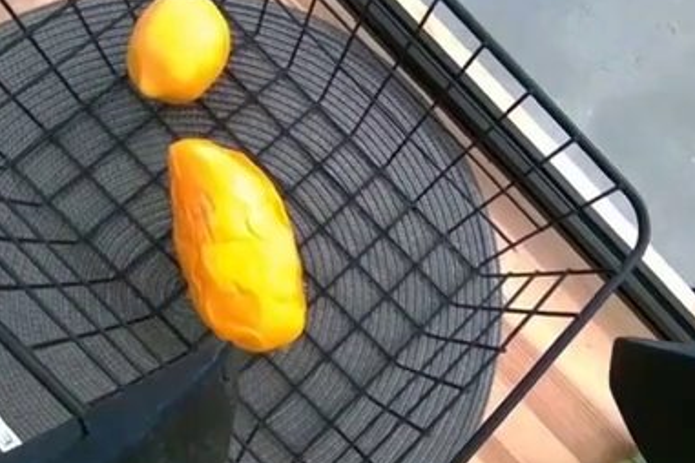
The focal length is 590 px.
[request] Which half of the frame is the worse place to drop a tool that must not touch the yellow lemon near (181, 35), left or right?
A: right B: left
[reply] B
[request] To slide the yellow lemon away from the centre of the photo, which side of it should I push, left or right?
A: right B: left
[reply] A
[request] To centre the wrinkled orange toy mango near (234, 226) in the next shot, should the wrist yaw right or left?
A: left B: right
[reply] A
